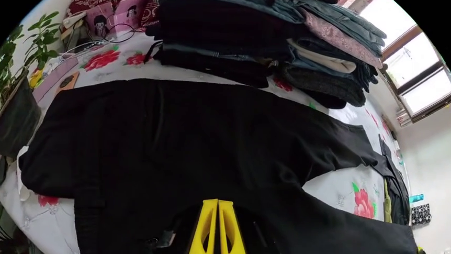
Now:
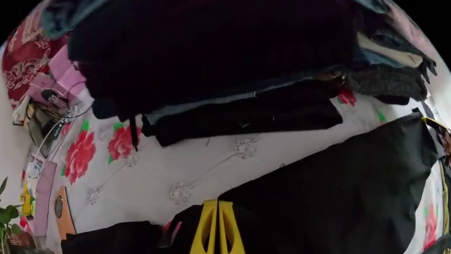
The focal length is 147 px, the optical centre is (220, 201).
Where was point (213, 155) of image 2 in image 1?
[188, 76]
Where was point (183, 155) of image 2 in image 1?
[171, 71]
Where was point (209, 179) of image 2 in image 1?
hidden
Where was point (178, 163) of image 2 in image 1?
[166, 73]
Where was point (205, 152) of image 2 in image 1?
[185, 73]
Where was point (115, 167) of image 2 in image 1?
[125, 67]
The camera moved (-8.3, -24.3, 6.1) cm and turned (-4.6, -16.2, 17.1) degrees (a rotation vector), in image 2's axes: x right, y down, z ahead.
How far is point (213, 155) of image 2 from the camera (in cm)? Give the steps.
Match in image 1: (188, 76)
Lens distortion: too large to triangulate
Estimated depth ≈ 22.9 cm
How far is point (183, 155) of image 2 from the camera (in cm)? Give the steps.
Match in image 1: (171, 71)
Lens distortion: too large to triangulate
Estimated depth ≈ 23.2 cm
